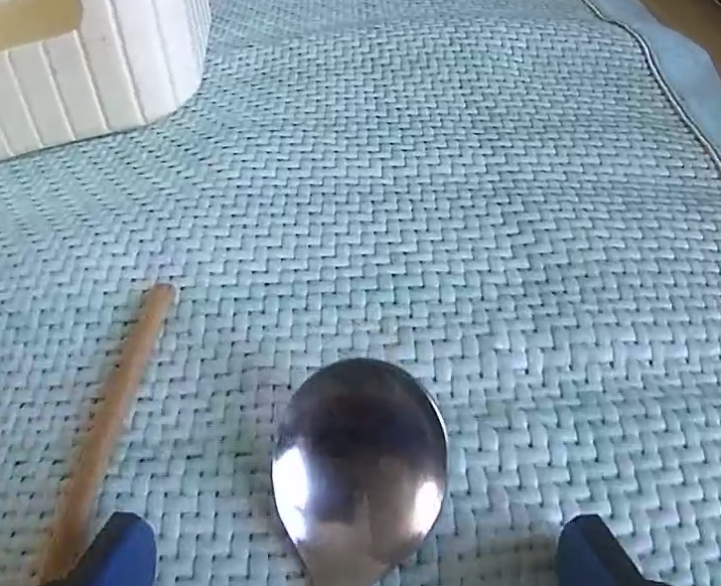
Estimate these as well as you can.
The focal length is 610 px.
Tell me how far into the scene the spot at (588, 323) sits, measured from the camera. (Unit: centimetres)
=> Close to 15.6 cm.
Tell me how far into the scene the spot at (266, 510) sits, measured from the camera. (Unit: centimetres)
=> Close to 12.4 cm.
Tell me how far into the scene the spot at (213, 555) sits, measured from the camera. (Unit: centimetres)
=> Close to 11.8 cm.
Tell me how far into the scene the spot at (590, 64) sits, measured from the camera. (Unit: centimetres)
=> Close to 25.4 cm.
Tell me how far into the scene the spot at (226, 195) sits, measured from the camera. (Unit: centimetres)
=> Close to 19.5 cm.
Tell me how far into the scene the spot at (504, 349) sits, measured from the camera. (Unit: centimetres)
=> Close to 15.1 cm.
